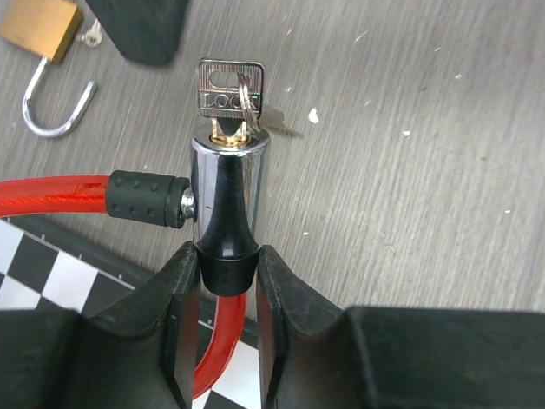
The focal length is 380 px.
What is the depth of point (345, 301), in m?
0.247
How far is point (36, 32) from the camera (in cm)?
31.0
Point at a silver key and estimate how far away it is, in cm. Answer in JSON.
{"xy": [218, 100], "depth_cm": 10.2}
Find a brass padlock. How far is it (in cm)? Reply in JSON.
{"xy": [42, 19], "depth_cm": 31.1}
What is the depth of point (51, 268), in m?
0.275
